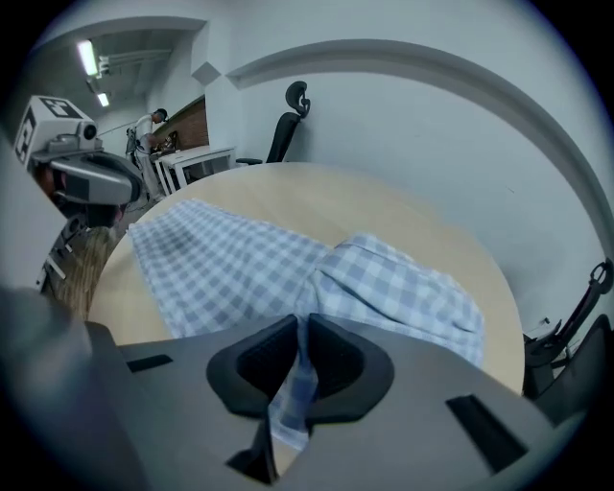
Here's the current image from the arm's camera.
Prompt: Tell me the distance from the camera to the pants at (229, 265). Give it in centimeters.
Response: Close to 18 centimetres.

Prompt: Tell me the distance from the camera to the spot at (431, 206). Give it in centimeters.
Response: Close to 43 centimetres.

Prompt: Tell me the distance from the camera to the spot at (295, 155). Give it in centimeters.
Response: Close to 110 centimetres.

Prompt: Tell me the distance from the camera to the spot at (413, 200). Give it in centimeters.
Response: Close to 43 centimetres.

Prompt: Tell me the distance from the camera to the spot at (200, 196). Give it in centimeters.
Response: Close to 34 centimetres.

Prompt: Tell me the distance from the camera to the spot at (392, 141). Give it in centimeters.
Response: Close to 69 centimetres.

